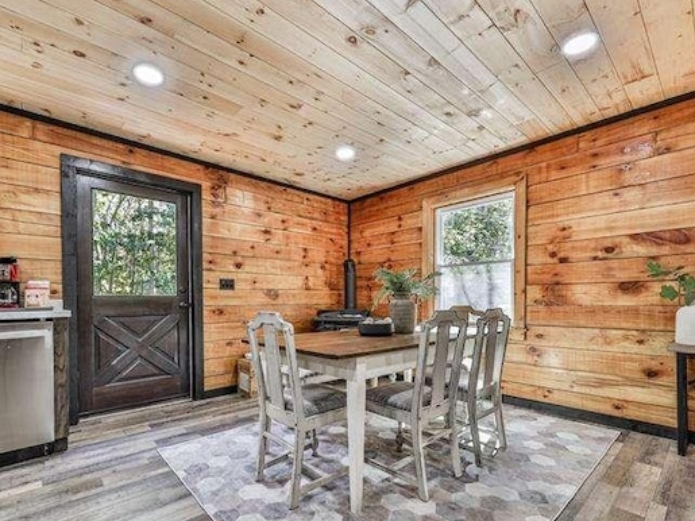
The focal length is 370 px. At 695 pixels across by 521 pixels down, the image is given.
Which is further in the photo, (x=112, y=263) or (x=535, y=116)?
(x=112, y=263)

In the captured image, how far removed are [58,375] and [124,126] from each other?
6.43 ft

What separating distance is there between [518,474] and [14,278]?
3.52 meters

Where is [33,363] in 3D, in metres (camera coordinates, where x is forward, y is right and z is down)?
(2.56, -1.99, 0.67)

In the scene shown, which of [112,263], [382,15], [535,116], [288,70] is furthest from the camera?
[112,263]

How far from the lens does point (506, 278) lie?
11.5 ft

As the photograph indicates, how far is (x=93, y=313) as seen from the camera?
338cm

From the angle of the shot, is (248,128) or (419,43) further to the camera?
(248,128)

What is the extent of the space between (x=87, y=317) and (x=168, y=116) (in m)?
1.79

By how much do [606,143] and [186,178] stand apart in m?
3.77

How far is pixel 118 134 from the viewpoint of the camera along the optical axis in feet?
11.3

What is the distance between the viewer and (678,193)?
8.23 feet

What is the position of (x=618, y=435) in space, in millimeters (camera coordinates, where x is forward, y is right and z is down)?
(2536, 2021, 1300)

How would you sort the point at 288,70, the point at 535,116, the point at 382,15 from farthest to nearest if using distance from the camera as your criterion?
the point at 535,116
the point at 288,70
the point at 382,15

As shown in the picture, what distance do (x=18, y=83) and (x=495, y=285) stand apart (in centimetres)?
394

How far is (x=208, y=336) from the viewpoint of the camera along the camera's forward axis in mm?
3896

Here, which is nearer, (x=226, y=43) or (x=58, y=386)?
(x=226, y=43)

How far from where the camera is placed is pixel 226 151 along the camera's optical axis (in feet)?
12.2

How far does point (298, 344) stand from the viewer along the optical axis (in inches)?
84.6

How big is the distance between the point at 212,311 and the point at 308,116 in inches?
85.3

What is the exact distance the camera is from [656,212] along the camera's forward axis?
260cm

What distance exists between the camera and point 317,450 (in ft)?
8.18

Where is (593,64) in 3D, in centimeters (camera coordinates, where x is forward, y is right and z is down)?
(220, 148, -117)
